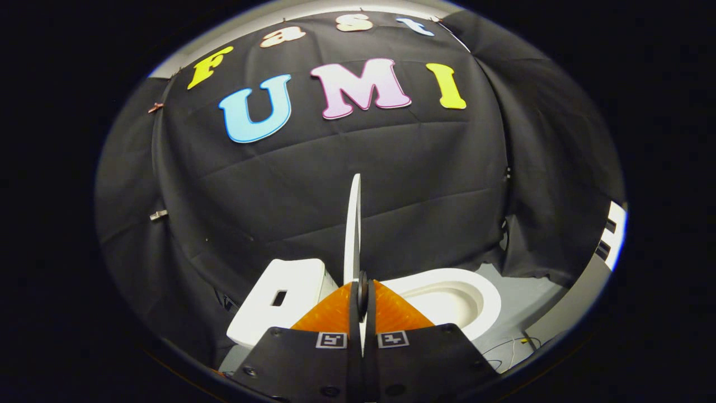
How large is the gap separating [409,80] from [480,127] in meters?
0.43

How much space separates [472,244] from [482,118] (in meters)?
0.79

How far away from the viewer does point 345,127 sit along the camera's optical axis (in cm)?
62.1

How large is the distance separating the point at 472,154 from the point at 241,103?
41.78 inches

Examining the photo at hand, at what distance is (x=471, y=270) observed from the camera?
90.3 cm

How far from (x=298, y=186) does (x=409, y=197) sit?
0.44 metres

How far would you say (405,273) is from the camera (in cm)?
86.3

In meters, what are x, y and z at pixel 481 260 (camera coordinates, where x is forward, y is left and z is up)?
(0.945, -0.757, -0.376)

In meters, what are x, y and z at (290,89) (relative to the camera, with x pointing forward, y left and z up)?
(0.534, 0.285, 0.539)

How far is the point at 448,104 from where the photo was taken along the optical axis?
2.096 ft

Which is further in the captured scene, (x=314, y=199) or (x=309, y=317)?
(x=314, y=199)

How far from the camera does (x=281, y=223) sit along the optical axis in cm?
68.1

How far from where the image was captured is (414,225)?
2.574ft

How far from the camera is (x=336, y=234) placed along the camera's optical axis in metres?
0.73

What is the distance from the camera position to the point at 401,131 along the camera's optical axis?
657 millimetres

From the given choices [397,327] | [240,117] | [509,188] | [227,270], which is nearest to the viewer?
[397,327]

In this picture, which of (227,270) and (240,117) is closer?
(240,117)

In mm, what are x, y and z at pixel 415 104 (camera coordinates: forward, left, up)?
(626, -221, 497)

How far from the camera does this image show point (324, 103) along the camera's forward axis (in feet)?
1.90

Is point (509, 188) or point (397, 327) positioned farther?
point (509, 188)

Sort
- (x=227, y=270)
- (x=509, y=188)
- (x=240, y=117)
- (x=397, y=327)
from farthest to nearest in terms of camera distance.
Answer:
(x=509, y=188)
(x=227, y=270)
(x=240, y=117)
(x=397, y=327)

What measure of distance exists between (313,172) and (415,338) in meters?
0.67

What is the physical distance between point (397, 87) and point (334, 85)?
0.840 feet
